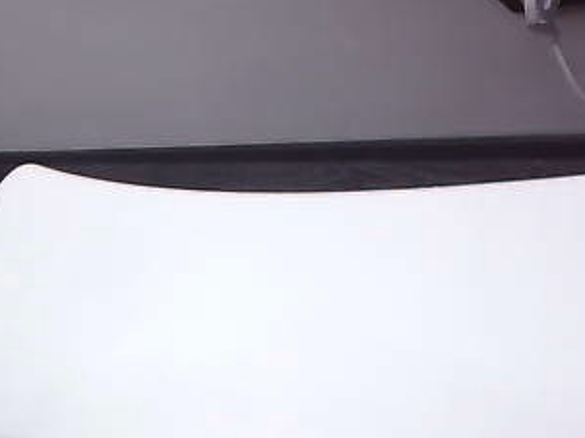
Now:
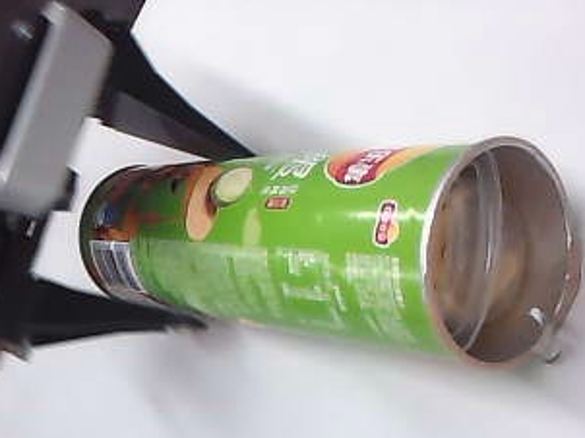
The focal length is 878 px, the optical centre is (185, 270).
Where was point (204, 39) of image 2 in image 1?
out of view
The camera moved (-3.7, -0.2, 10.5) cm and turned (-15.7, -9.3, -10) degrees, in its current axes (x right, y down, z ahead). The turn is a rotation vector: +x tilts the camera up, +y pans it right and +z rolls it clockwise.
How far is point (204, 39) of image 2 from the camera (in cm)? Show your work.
Match in image 1: out of view, so can't triangulate
Depth: about 52.3 cm
